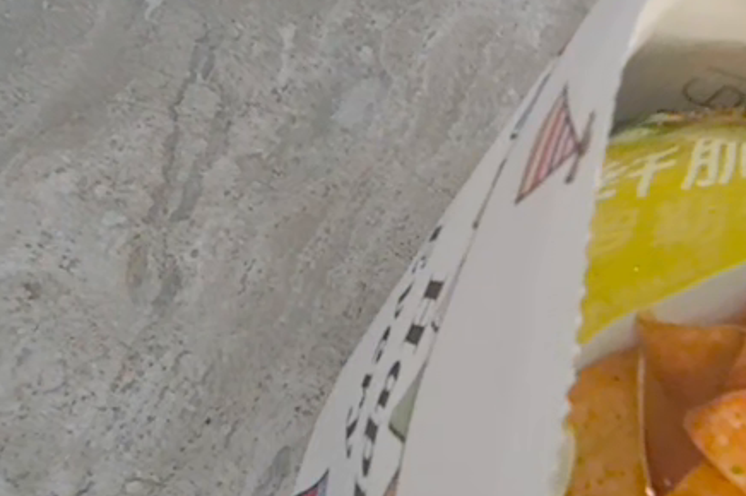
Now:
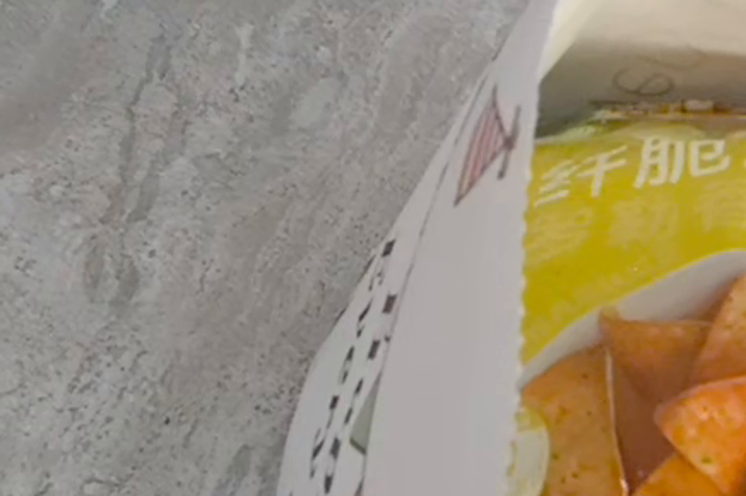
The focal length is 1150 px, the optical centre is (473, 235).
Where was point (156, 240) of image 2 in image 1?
[198, 240]
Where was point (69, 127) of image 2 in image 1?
[113, 126]
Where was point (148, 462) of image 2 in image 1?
[188, 462]
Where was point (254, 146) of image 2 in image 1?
[296, 146]
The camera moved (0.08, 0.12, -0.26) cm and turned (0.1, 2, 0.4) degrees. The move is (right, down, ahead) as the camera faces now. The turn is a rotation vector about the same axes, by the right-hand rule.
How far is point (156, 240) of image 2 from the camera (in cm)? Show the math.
Match in image 1: (198, 240)
Lens distortion: small
Without the rotation = (198, 240) rotated by (-0.1, -2, -0.4) degrees = (155, 244)
Disparity in y = 244 - 240 = 4 px, too small to triangulate
Estimated depth: about 37.9 cm
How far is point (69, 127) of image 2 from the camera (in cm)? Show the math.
Match in image 1: (113, 126)
Lens distortion: small
Without the rotation = (113, 126) rotated by (-0.1, -2, -0.4) degrees = (68, 129)
Disparity in y = 129 - 127 = 2 px, too small to triangulate
Estimated depth: about 38.6 cm
